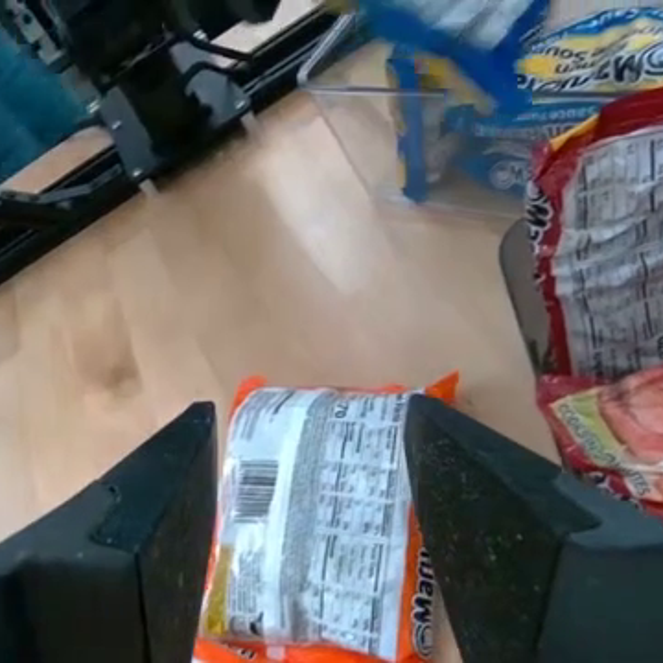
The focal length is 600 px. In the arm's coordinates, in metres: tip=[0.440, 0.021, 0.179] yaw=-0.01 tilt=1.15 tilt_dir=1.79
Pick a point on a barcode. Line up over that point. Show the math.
Barcode: at (258, 470)
Spot straight below the gripper: (499, 661)
Gap right in the picture ≈ -0.083 m
Gap up in the picture ≈ 0.081 m
Picture right, in the arm's axes = (cos(yaw), sin(yaw)) = (cos(-0.01), sin(-0.01)) = (1.000, -0.010)
Picture up, in the arm's axes = (-sin(yaw), cos(yaw)) = (0.010, 1.000)
Move = gap right × picture right + gap up × picture up = -0.083 × (1.000, -0.010) + 0.081 × (0.010, 1.000) = (-0.082, 0.082) m
Goal = tip + move = (0.440, 0.021) + (-0.082, 0.082) = (0.358, 0.103) m
Length of the move = √((-0.082)² + 0.082²) = 0.116 m
Lined up already (within 0.02 m)? 0.116 ≥ 0.02, so no
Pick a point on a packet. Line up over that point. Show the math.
Packet: at (319, 595)
Spot straight below the gripper: (499, 661)
Gap right in the picture ≈ -0.060 m
Gap up in the picture ≈ 0.023 m
Picture right, in the arm's axes = (cos(yaw), sin(yaw)) = (cos(-0.01), sin(-0.01)) = (1.000, -0.010)
Picture up, in the arm's axes = (-sin(yaw), cos(yaw)) = (0.010, 1.000)
Move = gap right × picture right + gap up × picture up = -0.060 × (1.000, -0.010) + 0.023 × (0.010, 1.000) = (-0.060, 0.024) m
Goal = tip + move = (0.440, 0.021) + (-0.060, 0.024) = (0.380, 0.045) m
Length of the move = √((-0.060)² + 0.024²) = 0.065 m
Lined up already (within 0.02 m)? 0.065 ≥ 0.02, so no
